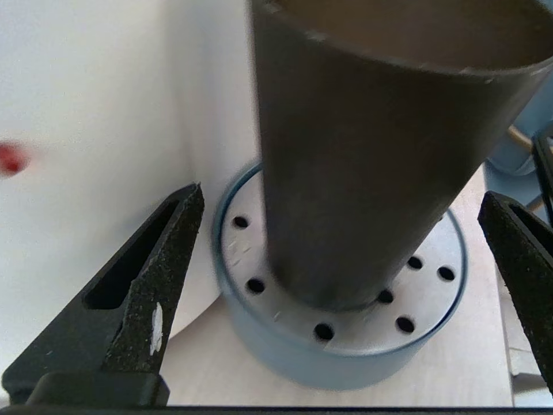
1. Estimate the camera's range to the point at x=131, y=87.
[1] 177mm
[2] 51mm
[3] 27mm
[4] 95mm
4
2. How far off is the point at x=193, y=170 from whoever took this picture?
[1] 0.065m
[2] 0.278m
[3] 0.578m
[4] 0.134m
4
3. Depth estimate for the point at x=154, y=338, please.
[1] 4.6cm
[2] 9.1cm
2
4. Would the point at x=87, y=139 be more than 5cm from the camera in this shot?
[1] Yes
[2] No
1
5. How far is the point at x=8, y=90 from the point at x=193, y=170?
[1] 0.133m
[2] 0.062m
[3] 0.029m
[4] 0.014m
2
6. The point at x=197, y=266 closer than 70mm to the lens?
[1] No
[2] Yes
1
